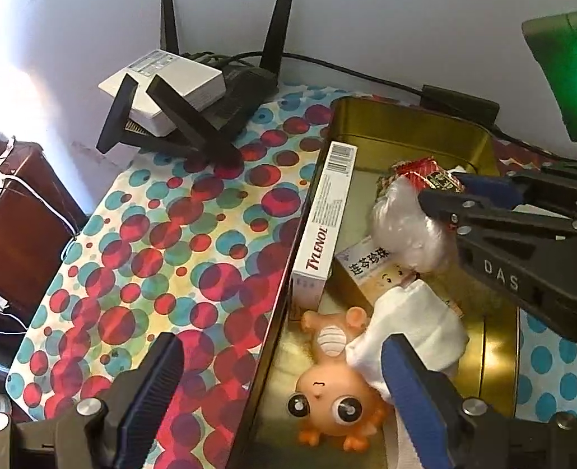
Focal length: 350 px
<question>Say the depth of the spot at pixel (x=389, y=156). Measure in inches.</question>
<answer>12.7 in</answer>
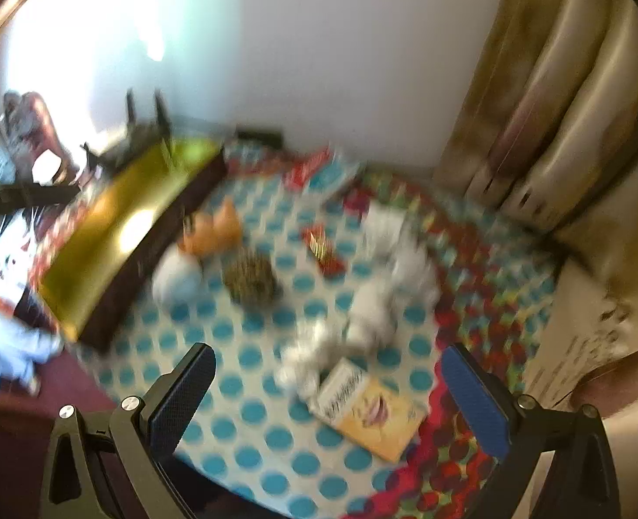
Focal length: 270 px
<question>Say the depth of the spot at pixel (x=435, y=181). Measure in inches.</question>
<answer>14.1 in</answer>
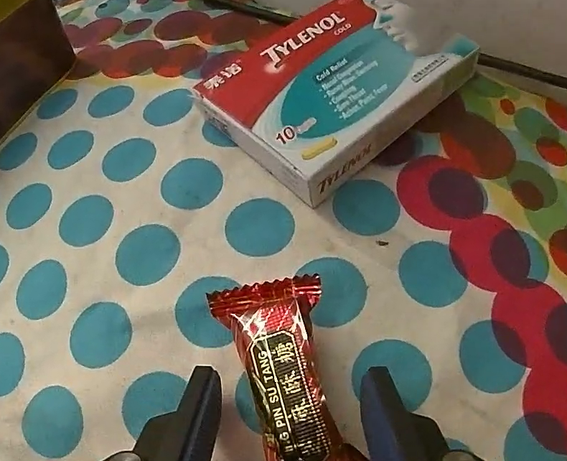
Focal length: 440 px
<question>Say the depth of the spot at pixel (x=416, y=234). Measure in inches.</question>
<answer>5.9 in</answer>
